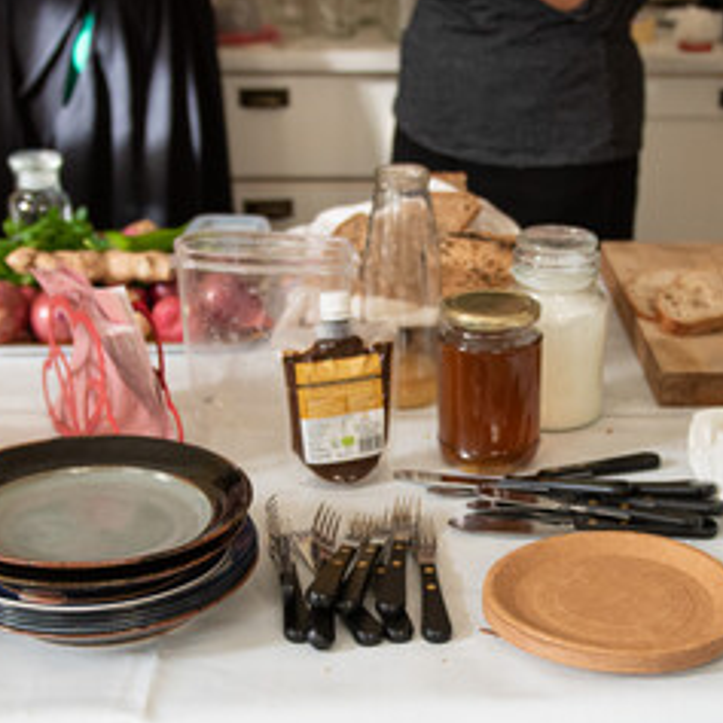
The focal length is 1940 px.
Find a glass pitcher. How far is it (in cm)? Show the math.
Position in the image: (404, 279)
Endpoints: (395, 163), (410, 410)
Size in the image = sqrt((410 - 395)^2 + (410 - 163)^2) = 247 px
Real size ≈ 22.1 cm
Depth = focal length * real size / size in the image = 1940 * 22.1 / 247 = 173.6 cm
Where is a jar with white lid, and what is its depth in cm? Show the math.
Position in the image: (565, 321)
Endpoints: (556, 227), (578, 425)
Size in the image = sqrt((578 - 556)^2 + (425 - 227)^2) = 199 px
Real size ≈ 17.3 cm
Depth = focal length * real size / size in the image = 1940 * 17.3 / 199 = 168.7 cm
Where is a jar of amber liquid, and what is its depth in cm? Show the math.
Position in the image: (489, 379)
Endpoints: (486, 471), (492, 294)
Size in the image = sqrt((492 - 486)^2 + (471 - 294)^2) = 177 px
Real size ≈ 14.5 cm
Depth = focal length * real size / size in the image = 1940 * 14.5 / 177 = 158.9 cm
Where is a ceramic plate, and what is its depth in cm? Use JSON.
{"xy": [86, 504], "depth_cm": 147.7}
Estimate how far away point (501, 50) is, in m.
2.33
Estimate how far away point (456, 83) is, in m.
2.38
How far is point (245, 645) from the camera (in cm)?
140.4
